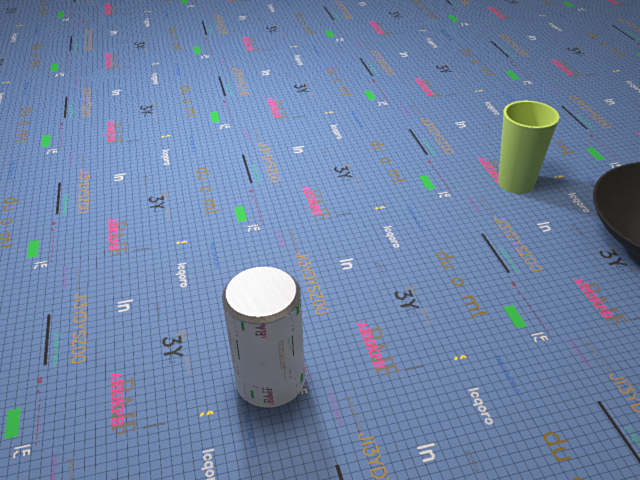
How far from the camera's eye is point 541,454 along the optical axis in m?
0.56

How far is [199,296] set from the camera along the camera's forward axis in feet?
2.35

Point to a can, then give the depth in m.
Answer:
(265, 335), 0.536 m

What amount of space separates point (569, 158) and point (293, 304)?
0.54m

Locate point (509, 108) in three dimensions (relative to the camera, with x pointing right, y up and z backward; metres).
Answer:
(0.235, 0.163, -0.815)

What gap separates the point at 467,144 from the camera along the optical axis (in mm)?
938

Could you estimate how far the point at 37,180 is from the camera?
35.00 inches

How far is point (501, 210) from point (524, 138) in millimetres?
93

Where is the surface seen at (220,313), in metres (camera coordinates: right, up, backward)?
(-0.105, -0.078, -0.696)

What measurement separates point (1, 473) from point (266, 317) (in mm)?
268

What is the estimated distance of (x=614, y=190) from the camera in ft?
2.65

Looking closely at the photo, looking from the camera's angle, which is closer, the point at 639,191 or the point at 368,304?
the point at 368,304

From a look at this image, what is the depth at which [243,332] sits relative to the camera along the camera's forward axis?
1.763ft

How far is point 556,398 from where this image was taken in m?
0.61

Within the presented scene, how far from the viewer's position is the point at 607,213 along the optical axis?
784 mm

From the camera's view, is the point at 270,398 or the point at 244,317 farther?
the point at 270,398

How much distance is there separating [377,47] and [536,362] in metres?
0.73

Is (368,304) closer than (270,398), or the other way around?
(270,398)
